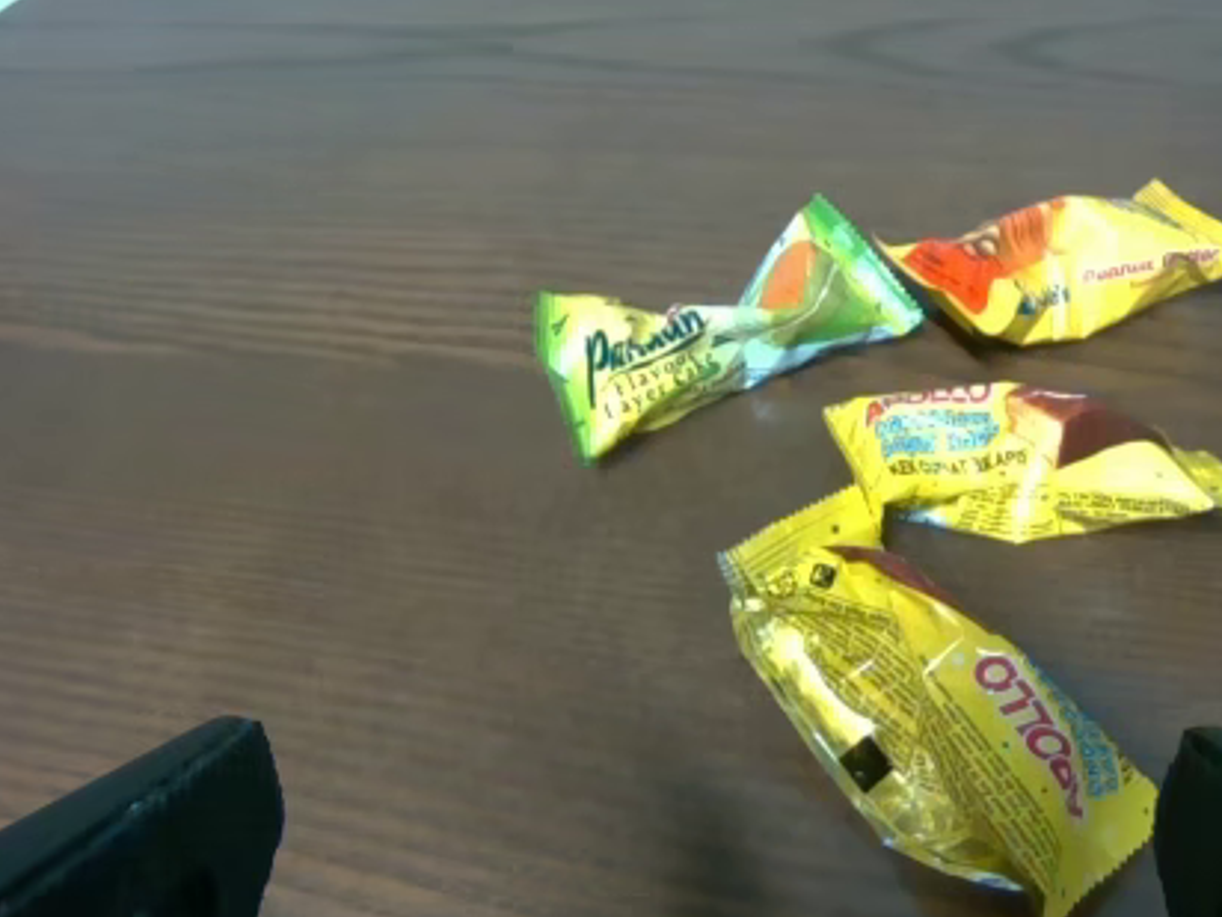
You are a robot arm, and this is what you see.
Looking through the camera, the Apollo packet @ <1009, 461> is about 27 cm away.
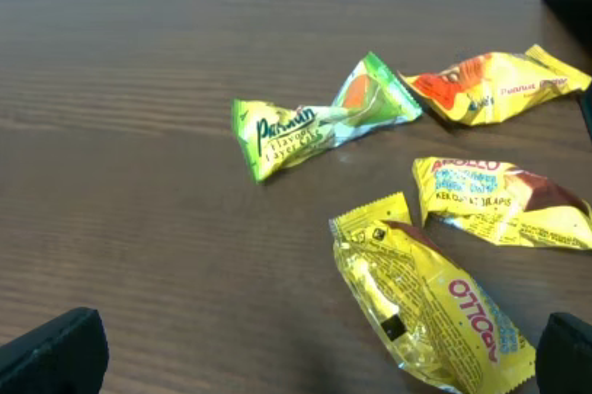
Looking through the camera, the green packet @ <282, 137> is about 29 cm away.
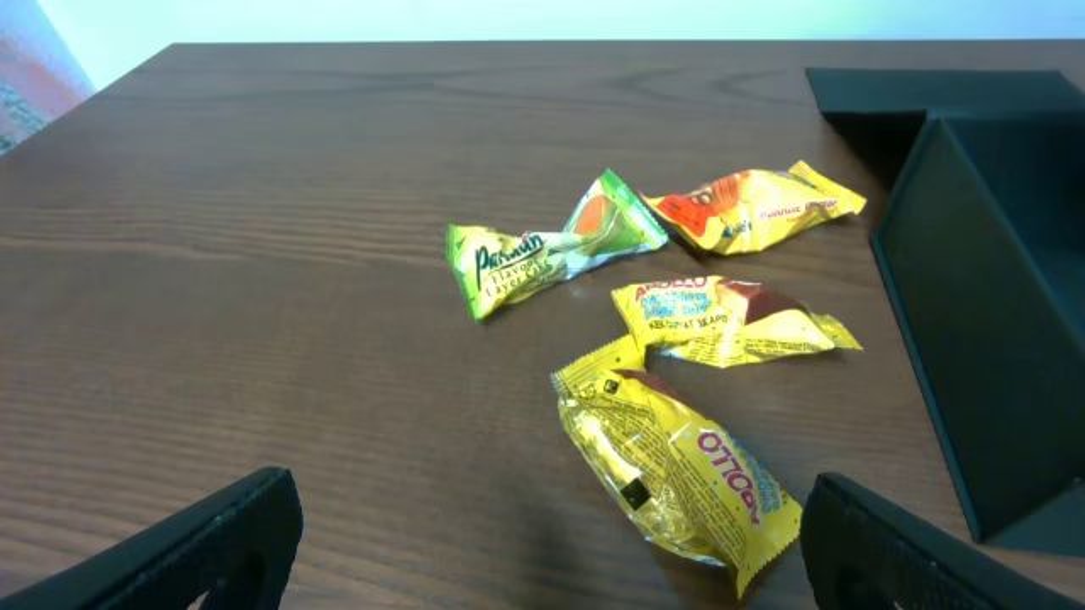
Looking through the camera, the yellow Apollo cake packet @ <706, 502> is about 20 cm away.
